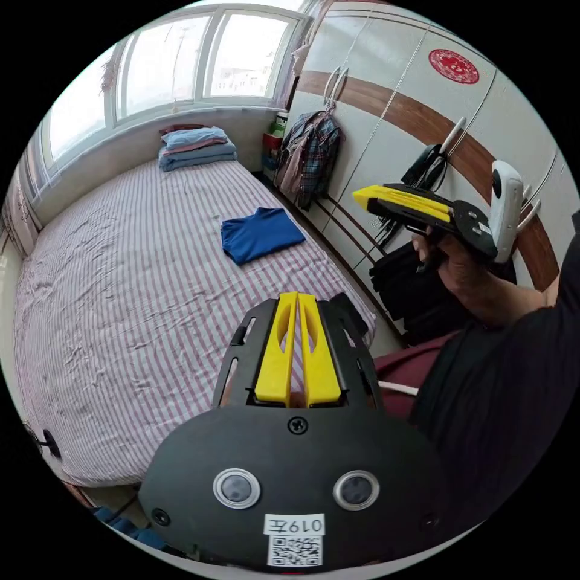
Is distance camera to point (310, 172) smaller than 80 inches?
Yes.
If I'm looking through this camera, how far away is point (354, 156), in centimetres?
117 centimetres, roughly.
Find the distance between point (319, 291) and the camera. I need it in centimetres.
Close to 84 centimetres.
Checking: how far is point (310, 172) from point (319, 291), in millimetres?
1253 millimetres
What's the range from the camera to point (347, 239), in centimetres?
Approximately 169 centimetres.
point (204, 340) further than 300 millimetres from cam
Yes.
